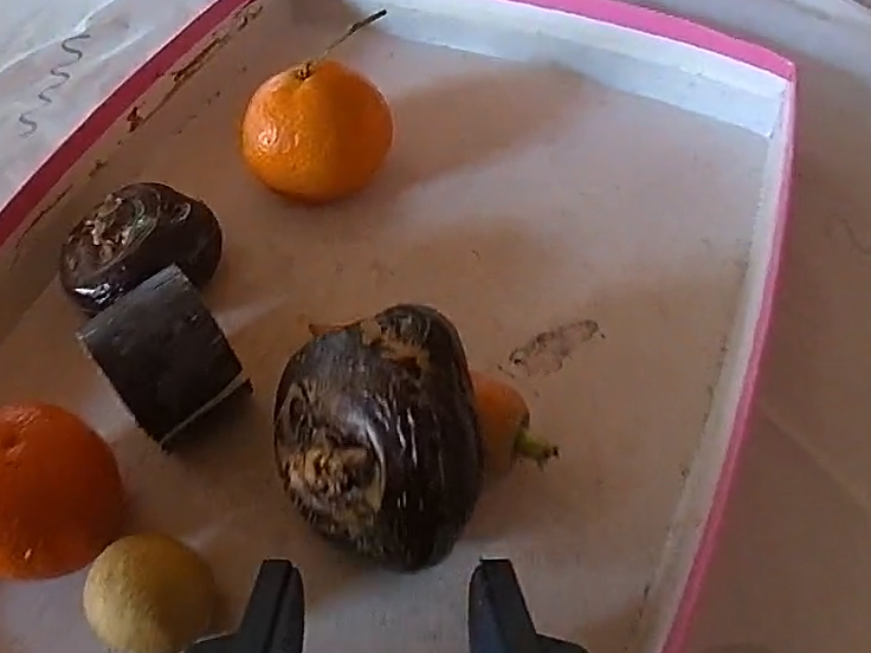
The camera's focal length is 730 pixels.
i need the depth for the pink-rimmed tray seen at (776, 225) -> 148 mm.
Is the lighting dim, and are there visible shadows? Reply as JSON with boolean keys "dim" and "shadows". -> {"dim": true, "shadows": true}
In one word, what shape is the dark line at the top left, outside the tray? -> Wavy
Planning a pinch grasp on the large dark fruit seen at (380, 434): how wide is it? -> 38 mm.
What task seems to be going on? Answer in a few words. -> Picking up produce
